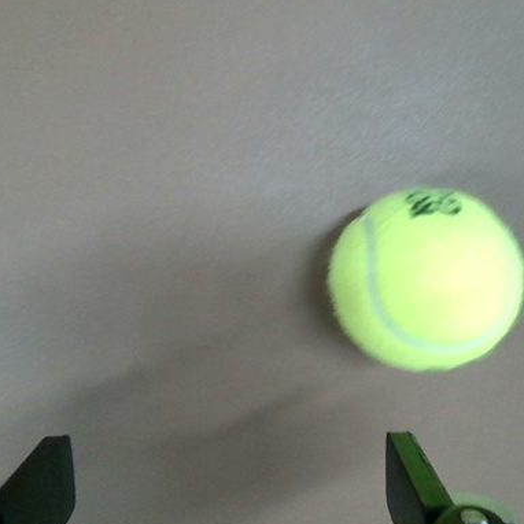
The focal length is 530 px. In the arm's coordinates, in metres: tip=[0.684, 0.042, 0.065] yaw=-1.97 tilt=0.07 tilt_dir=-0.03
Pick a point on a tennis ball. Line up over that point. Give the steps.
Tennis ball: at (424, 283)
Spot straight below the gripper: (243, 380)
Offset right in the picture: about 0.063 m
Offset up in the picture: about 0.047 m
Picture right, in the arm's axes = (cos(yaw), sin(yaw)) = (cos(-1.97), sin(-1.97)) = (-0.389, -0.921)
Picture up, in the arm's axes = (-sin(yaw), cos(yaw)) = (0.921, -0.389)
Move = offset right * picture right + offset up * picture up = 0.063 * (-0.389, -0.921) + 0.047 * (0.921, -0.389) = (0.019, -0.076) m
Target = tip + move = (0.684, 0.042) + (0.019, -0.076) = (0.703, -0.034) m
Distance to move = sqrt(0.019^2 + (-0.076)^2) = 0.078 m
Already lined up (within 0.02 m)? 0.078 >= 0.02, so no
